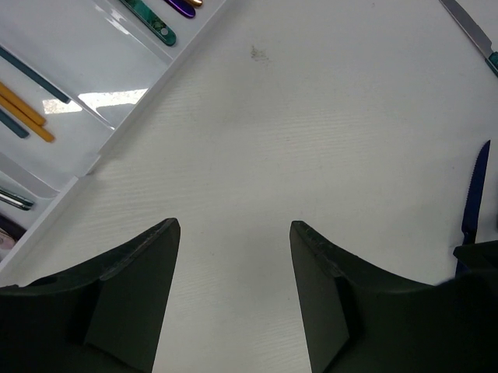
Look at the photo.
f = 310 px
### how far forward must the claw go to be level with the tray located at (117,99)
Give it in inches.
6.3

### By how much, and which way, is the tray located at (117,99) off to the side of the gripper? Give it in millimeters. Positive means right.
-114

